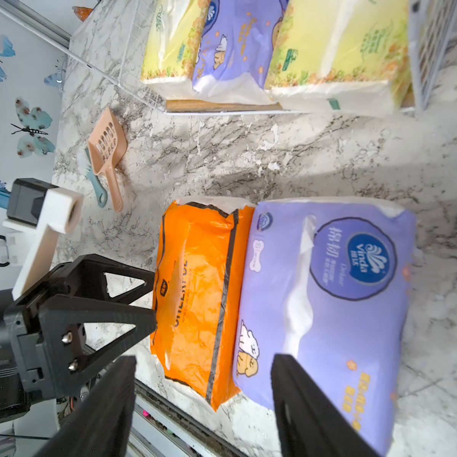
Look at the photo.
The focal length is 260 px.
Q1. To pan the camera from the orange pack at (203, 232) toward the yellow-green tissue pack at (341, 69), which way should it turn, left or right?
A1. right

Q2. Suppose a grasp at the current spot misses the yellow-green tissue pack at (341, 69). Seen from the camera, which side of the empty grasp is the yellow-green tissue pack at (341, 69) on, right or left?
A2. right

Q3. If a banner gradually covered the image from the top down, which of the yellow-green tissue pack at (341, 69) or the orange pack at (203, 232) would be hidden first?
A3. the yellow-green tissue pack

